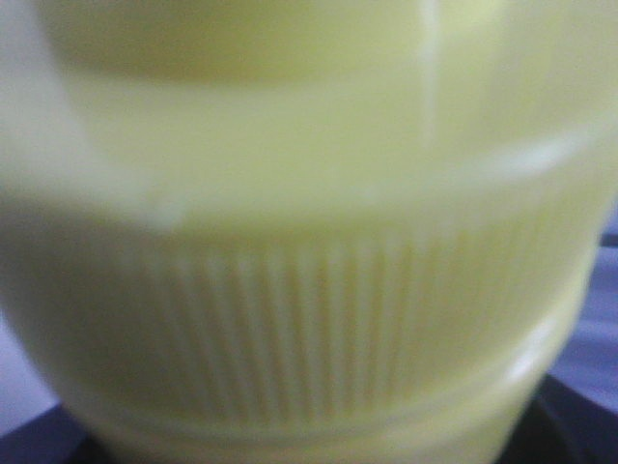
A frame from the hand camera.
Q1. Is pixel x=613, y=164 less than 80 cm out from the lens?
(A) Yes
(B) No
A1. A

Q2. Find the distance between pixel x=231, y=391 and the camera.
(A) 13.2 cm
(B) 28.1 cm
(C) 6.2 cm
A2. A

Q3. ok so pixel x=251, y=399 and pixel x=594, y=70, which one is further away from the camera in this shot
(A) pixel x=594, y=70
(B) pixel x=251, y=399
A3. A

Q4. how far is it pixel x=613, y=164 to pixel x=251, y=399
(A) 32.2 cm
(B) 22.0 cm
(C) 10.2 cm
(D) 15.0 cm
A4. A

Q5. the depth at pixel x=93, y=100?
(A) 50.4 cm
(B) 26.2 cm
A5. B

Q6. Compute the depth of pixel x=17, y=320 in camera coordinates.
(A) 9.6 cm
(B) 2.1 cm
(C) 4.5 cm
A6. A

